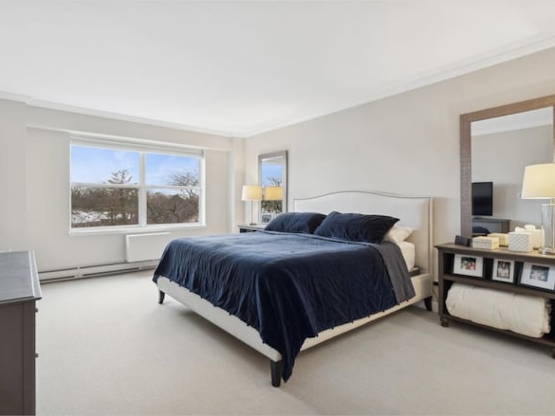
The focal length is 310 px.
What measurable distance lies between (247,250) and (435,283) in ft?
6.68

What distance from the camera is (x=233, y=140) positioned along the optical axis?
597 centimetres

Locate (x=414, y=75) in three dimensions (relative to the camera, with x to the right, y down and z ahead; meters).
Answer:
(1.42, -1.38, 3.26)

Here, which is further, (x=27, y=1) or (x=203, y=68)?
(x=203, y=68)

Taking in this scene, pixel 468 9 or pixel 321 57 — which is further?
pixel 321 57

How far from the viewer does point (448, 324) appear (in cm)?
285

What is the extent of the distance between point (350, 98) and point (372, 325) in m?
2.70

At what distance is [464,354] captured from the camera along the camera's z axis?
2.33 m

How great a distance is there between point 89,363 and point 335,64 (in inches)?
126

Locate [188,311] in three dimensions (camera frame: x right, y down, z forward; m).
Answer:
(-0.92, 1.07, 3.18)

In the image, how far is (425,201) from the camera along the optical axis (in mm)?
3267

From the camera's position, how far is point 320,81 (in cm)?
339

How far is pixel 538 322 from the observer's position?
7.54 feet

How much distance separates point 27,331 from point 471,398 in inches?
88.4

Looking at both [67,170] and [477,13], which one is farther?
[67,170]

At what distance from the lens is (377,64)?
9.85 feet

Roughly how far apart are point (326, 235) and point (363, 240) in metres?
0.50

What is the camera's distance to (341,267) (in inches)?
94.4

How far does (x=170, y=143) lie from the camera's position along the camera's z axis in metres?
5.17

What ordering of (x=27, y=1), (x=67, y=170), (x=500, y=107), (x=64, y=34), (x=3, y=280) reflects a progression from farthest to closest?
1. (x=67, y=170)
2. (x=500, y=107)
3. (x=64, y=34)
4. (x=27, y=1)
5. (x=3, y=280)

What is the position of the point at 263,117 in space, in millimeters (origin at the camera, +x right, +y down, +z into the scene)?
(-229, -1426, 4902)

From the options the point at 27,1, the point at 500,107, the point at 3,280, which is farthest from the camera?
the point at 500,107

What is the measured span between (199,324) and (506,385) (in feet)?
7.59
